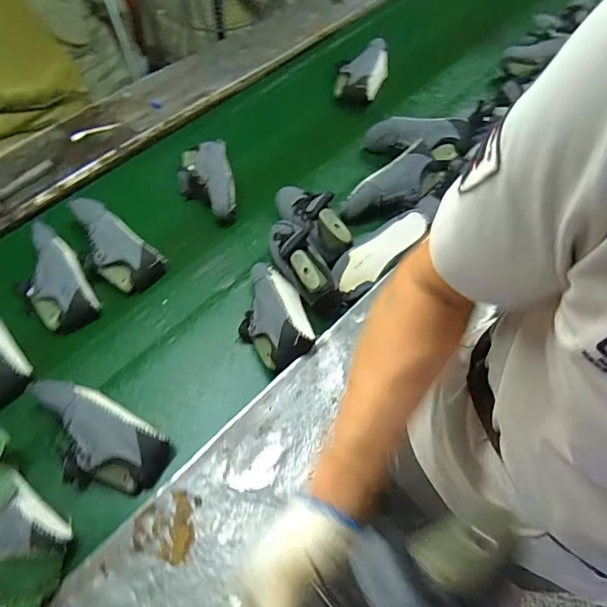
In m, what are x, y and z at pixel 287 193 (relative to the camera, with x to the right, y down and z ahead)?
(-0.042, -0.265, 1.052)

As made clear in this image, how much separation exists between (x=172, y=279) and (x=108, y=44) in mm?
1703

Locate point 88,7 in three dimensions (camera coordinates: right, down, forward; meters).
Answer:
(-0.964, -1.316, 1.904)

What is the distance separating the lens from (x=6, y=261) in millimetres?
946

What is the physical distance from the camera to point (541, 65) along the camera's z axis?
133.2 cm

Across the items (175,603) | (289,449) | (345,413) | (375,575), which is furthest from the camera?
(289,449)

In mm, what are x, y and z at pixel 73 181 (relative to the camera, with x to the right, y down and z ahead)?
(-600, -314, 1090)

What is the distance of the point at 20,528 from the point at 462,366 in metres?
0.704

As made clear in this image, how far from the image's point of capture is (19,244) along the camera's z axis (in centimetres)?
96.3

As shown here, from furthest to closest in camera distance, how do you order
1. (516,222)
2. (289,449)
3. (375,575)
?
(289,449) > (375,575) > (516,222)

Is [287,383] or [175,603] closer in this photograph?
[175,603]

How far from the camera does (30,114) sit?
1.591m

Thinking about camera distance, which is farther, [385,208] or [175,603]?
[385,208]

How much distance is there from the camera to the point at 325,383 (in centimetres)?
82.6

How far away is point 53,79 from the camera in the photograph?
161.2 centimetres

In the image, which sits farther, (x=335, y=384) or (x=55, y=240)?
(x=55, y=240)

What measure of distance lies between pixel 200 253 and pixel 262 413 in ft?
1.482

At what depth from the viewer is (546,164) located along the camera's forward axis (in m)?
0.210

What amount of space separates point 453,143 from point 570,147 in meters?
0.993

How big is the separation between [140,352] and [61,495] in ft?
1.014

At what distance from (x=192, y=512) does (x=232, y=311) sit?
420 mm

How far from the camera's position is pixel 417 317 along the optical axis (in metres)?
0.403

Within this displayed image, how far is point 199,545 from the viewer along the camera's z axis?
2.216 feet
